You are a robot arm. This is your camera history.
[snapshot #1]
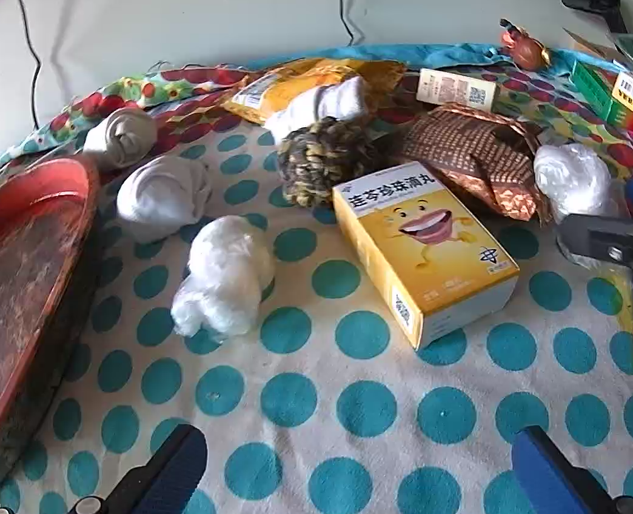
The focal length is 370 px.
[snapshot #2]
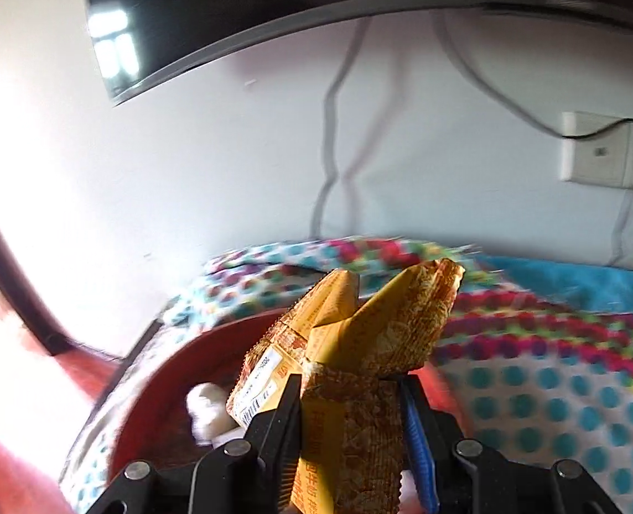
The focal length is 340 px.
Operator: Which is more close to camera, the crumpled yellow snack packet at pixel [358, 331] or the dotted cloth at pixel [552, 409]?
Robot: the crumpled yellow snack packet
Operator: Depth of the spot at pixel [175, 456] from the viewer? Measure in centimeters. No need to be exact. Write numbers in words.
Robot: twenty-six centimetres
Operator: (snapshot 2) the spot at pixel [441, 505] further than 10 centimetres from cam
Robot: no
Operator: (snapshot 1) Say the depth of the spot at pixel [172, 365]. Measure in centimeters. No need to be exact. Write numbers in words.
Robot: sixteen centimetres
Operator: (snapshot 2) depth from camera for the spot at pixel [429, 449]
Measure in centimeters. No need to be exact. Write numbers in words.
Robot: seven centimetres
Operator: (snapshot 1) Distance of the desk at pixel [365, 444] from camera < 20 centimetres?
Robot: yes
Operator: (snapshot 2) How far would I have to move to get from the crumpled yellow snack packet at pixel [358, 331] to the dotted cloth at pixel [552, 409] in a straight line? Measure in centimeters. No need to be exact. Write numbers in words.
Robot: twenty-three centimetres
